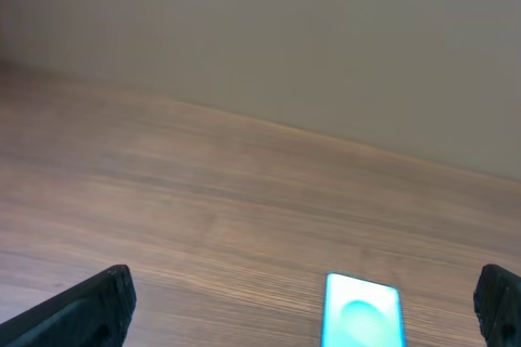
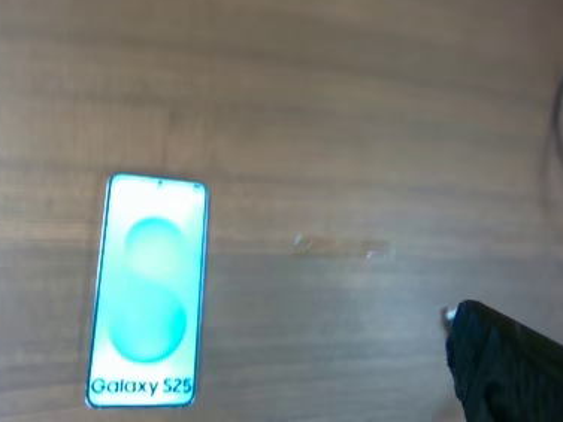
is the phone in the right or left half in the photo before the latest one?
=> right
